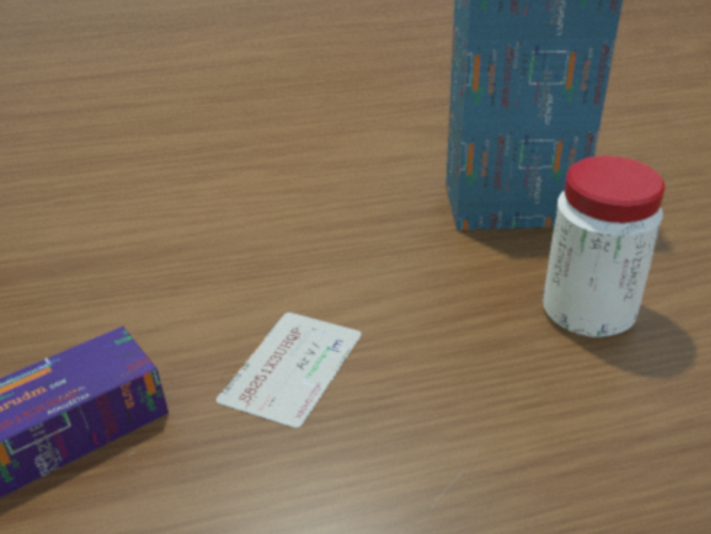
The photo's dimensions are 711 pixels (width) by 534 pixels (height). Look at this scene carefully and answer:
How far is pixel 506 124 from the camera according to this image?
0.52 m

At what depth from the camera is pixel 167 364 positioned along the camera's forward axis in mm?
461

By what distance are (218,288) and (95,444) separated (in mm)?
145

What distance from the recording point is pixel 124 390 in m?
0.40

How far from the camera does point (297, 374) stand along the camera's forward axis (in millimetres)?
449

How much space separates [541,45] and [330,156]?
235mm

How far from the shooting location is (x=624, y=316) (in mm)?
454

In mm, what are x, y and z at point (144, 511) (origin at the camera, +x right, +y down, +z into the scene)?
(-104, 120, 376)

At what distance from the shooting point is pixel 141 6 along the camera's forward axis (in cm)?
100.9

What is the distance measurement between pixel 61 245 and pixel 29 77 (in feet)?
1.11

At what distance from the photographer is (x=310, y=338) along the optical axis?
1.557 feet

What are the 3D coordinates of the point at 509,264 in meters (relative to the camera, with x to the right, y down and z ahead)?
(0.109, -0.002, 0.533)

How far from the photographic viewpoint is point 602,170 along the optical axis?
43.4 centimetres

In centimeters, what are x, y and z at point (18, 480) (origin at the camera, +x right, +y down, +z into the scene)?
(-16.9, 10.7, 38.8)

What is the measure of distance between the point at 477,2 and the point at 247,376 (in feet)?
0.88

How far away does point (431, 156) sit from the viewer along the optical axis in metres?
0.66
